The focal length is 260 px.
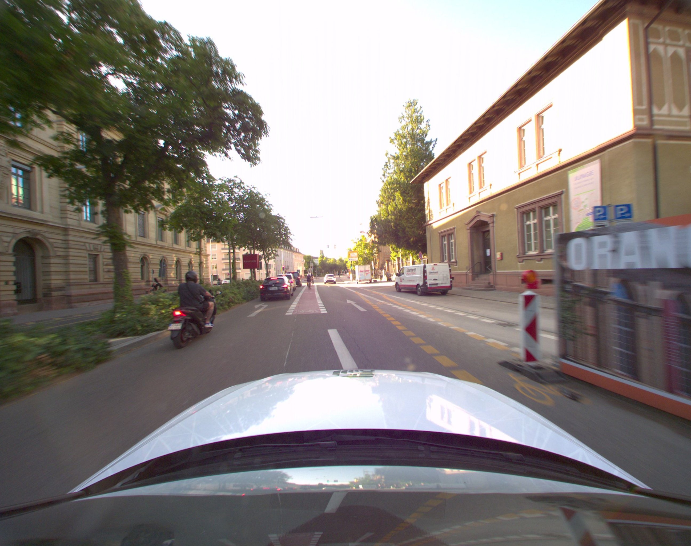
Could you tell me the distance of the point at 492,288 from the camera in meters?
15.5

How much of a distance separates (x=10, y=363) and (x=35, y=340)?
1.41ft

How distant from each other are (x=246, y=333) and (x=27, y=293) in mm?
20879

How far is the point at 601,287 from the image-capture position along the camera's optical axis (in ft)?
10.4

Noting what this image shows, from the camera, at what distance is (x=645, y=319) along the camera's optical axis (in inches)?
109

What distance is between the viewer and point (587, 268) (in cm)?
335

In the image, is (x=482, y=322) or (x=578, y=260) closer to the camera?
(x=578, y=260)

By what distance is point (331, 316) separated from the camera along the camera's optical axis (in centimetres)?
939

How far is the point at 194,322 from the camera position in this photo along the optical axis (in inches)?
235

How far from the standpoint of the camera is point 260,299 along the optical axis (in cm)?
1654

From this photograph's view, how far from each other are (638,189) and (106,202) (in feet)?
59.1

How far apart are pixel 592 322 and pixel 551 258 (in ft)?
3.24

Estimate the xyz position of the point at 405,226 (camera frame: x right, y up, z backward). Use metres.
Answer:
(5.44, 4.42, -25.65)

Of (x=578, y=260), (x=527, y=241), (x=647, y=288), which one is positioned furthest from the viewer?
(x=527, y=241)

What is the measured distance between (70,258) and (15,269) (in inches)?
135

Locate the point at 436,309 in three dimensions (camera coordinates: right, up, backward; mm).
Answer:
(3480, -1504, -10478)

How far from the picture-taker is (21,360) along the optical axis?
12.4 ft

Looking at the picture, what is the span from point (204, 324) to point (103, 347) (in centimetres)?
187

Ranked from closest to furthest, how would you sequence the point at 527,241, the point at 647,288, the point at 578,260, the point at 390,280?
the point at 647,288 → the point at 578,260 → the point at 527,241 → the point at 390,280

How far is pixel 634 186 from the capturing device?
886 centimetres

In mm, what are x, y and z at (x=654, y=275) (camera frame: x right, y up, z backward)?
(3179, -41, -2704)

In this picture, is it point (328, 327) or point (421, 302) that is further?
point (421, 302)

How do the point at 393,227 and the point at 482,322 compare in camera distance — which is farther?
the point at 393,227
